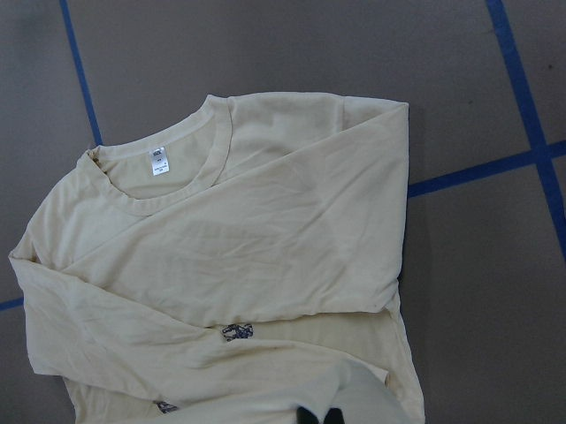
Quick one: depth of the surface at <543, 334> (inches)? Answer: ~11.6 inches
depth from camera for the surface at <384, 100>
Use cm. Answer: ~32.9 centimeters
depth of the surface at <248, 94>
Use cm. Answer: ~37.7 centimeters
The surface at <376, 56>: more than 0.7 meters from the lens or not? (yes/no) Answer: No
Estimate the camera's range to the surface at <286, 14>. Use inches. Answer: ~14.0 inches
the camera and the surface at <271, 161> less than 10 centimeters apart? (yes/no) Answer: No
